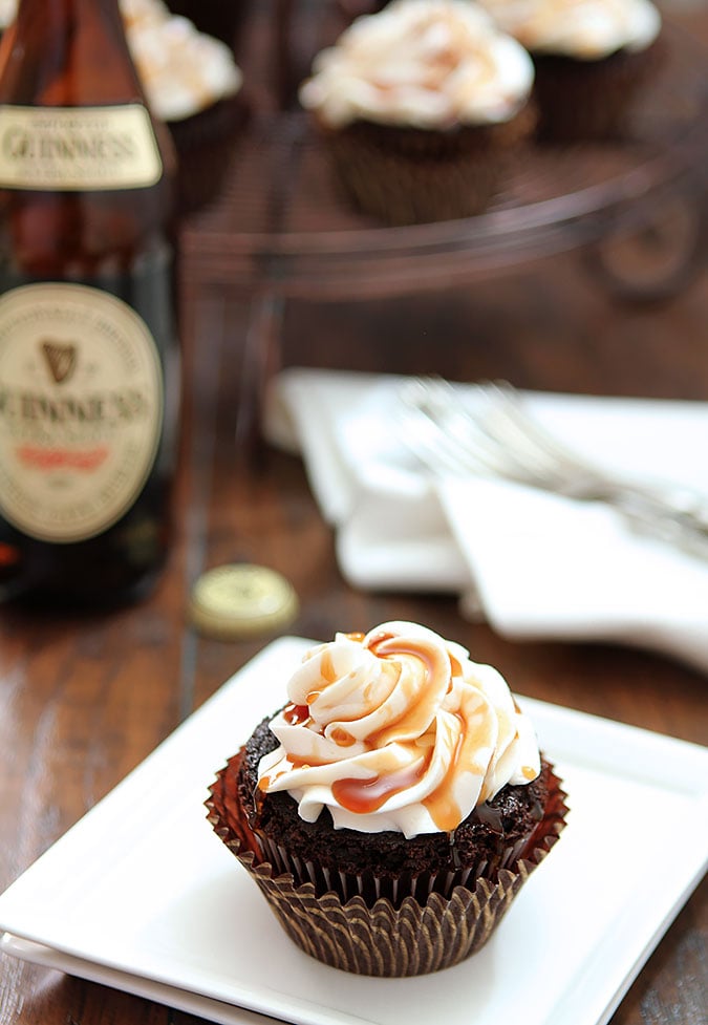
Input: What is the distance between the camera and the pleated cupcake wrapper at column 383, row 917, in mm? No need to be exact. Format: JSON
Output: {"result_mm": 456}
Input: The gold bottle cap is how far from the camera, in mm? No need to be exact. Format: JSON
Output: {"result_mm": 646}
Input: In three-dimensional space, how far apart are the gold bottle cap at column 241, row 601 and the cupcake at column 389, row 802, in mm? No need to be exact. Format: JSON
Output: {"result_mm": 202}
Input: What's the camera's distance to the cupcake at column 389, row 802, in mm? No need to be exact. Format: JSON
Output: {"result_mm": 451}
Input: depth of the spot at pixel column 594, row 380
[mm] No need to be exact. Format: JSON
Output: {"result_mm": 854}
